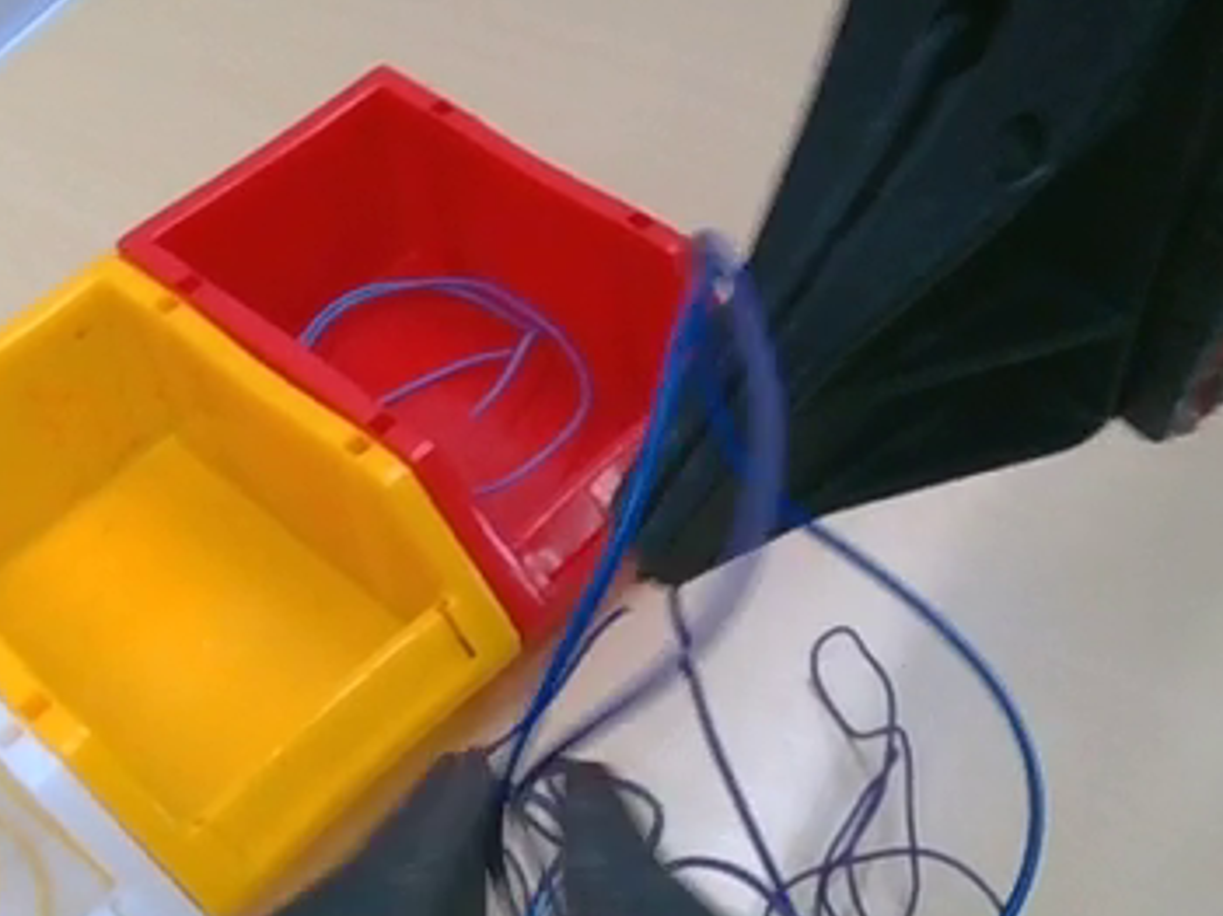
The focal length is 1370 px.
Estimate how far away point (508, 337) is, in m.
0.512
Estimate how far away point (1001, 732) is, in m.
0.424
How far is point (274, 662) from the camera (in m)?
0.443
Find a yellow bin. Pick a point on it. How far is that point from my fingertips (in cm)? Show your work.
Where the fingertips would meet: at (522, 781), depth ≈ 14.9 cm
Yellow bin: at (204, 585), depth ≈ 46.0 cm
Forward = object depth - fingertip depth = 46.0 - 14.9 = 31.1 cm
Right of the fingertips ≈ -11.9 cm
Down from the fingertips ≈ -3.2 cm
Straight-line distance = √(forward² + right² + down²) = √(31.1² + (-11.9)² + (-3.2)²) = 33.5 cm
